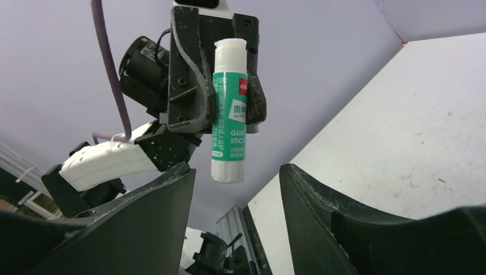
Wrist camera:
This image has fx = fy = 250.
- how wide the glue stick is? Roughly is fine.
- 16 millimeters
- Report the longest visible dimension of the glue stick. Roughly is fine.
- 81 millimeters
